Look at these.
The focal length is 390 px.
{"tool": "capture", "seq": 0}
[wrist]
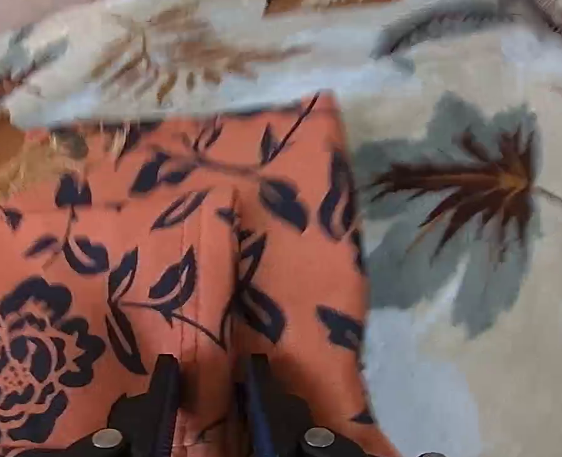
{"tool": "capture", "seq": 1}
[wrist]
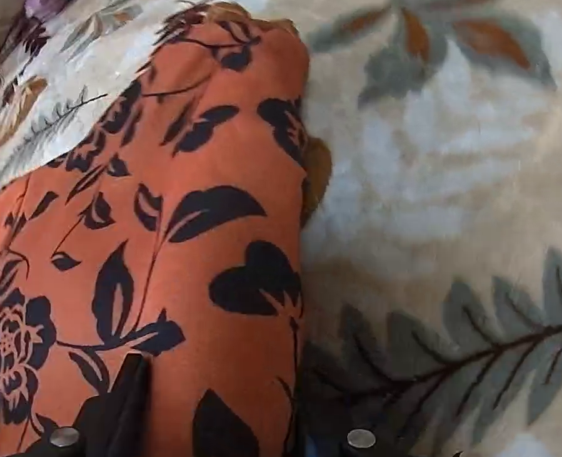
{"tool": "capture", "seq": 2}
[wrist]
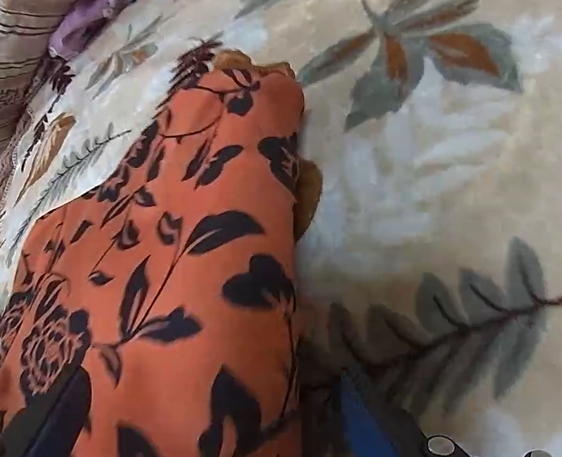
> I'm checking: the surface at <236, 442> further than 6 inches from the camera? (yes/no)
no
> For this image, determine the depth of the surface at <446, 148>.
6.7 inches
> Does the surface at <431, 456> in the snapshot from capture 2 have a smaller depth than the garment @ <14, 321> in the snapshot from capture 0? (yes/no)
yes
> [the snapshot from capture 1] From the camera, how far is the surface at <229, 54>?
6.2 inches
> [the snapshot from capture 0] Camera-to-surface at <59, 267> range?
5.6 inches
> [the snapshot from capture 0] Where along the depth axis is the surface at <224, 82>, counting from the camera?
9.5 inches
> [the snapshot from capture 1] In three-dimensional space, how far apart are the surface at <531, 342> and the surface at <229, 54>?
6.5 inches
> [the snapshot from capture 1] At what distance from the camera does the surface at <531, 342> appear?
4.2 inches
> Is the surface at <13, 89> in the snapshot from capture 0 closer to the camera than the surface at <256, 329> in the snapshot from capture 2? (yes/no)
no
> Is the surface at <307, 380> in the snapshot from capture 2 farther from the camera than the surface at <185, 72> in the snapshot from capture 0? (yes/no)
no
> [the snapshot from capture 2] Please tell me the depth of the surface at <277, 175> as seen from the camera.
6.3 inches
